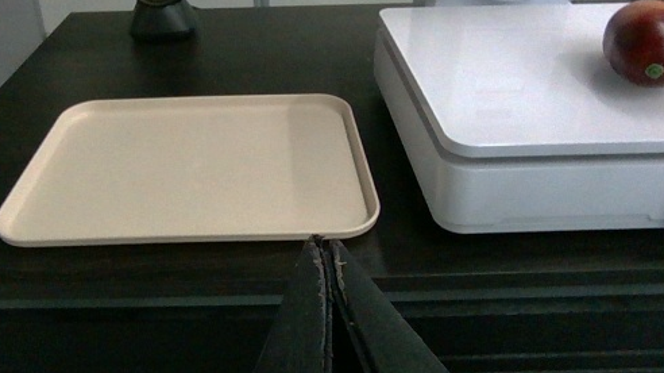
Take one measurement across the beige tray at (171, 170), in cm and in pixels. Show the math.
Real span ≈ 30.6 cm
Edges: (22, 174), (366, 165)
Span in pixels = √((366 − 22)² + (174 − 165)²) = 344 px
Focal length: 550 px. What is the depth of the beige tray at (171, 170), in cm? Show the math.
Depth = focal length × real span / span in pixels = 550 × 30.6 / 344 = 48.9 cm
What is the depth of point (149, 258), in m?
0.41
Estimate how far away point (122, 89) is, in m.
0.65
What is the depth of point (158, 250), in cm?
41.4
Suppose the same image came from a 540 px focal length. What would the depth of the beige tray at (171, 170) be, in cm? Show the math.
Depth = focal length × real span / span in pixels = 540 × 30.6 / 344 = 48.0 cm
